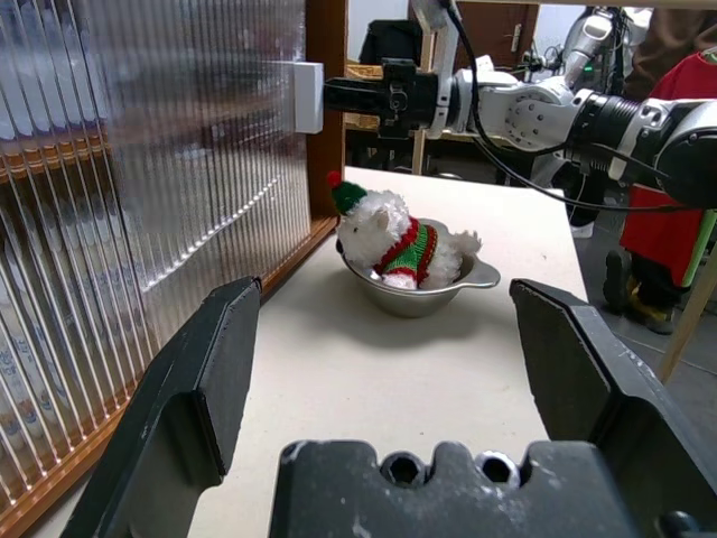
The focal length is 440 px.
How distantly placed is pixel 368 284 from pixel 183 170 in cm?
16.9

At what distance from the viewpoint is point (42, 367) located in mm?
210

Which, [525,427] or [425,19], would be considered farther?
[425,19]

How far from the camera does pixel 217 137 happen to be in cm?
30.2

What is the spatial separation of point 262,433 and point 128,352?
0.09 m

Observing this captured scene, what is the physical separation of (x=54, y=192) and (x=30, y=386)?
0.09 metres

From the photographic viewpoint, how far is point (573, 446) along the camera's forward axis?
0.198 feet

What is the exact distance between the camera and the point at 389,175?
0.79m

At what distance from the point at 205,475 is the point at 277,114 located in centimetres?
34.0

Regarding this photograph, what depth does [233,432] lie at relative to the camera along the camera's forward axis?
0.08m

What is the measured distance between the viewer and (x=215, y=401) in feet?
0.24

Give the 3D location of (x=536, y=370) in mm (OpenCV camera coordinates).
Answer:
(40, 22, 98)

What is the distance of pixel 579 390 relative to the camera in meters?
0.08

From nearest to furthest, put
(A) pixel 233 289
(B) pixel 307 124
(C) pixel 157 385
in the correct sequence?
(C) pixel 157 385 → (A) pixel 233 289 → (B) pixel 307 124

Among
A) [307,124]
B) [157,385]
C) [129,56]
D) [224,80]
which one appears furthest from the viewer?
[307,124]

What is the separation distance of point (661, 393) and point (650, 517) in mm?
18

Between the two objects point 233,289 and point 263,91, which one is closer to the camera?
point 233,289

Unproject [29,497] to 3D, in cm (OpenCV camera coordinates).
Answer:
(-15.9, 11.0, 21.3)

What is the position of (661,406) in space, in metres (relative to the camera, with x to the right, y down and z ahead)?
(0.046, 0.020, 0.065)

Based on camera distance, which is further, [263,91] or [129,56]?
[263,91]

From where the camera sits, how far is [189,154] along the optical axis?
0.915 feet

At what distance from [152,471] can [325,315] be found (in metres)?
0.31

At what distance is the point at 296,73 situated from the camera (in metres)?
0.38
